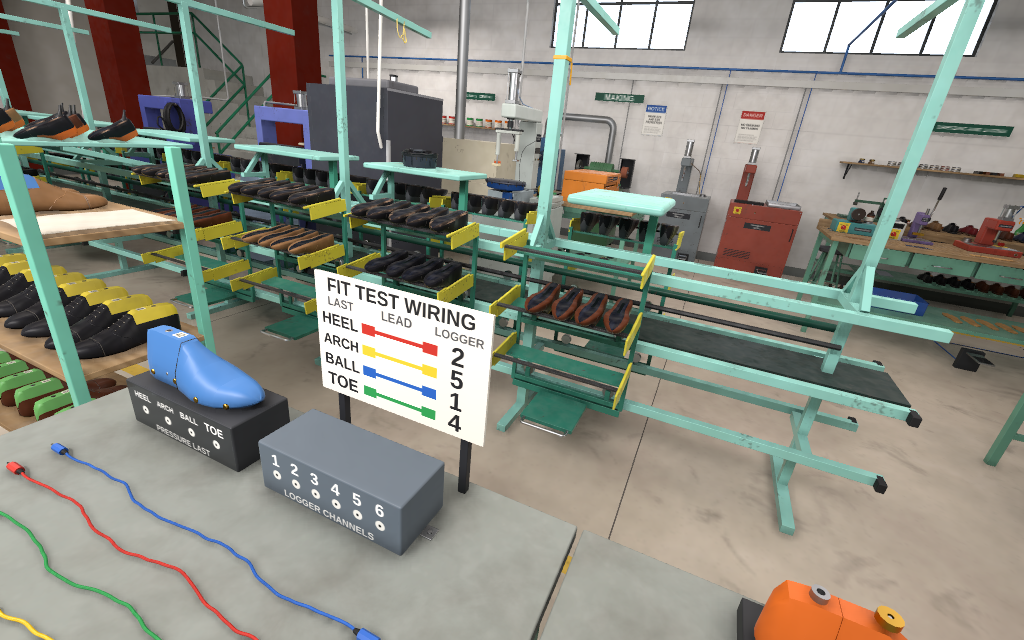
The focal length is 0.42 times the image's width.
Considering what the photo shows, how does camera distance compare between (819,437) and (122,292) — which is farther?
(819,437)

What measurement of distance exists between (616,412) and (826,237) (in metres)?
3.365

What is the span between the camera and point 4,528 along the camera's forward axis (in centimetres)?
68.2

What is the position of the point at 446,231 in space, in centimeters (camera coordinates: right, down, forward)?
(-28.0, -37.8, 193.0)

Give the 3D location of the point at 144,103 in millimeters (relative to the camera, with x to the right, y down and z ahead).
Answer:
(-3865, -2277, 4748)

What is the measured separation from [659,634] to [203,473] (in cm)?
80.5

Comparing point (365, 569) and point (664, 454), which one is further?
point (664, 454)

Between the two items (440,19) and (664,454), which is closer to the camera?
(664,454)

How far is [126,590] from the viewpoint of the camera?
61.3cm

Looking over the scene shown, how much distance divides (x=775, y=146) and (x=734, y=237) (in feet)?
4.273

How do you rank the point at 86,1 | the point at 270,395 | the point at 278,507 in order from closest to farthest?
the point at 278,507, the point at 270,395, the point at 86,1

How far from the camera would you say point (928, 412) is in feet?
9.675

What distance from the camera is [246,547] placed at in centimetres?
69.0

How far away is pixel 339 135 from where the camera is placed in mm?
2530

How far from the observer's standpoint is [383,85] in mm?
3432

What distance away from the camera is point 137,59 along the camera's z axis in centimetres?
586.4

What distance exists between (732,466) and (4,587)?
8.033 ft

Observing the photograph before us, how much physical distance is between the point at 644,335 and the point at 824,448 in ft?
4.356

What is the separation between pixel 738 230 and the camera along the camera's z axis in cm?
572.4

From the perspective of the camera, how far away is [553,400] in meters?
2.128

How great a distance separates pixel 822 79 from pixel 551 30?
3.579 meters

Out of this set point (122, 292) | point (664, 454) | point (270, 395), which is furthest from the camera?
point (664, 454)

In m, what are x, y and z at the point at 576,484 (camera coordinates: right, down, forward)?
(0.290, 0.739, 2.028)
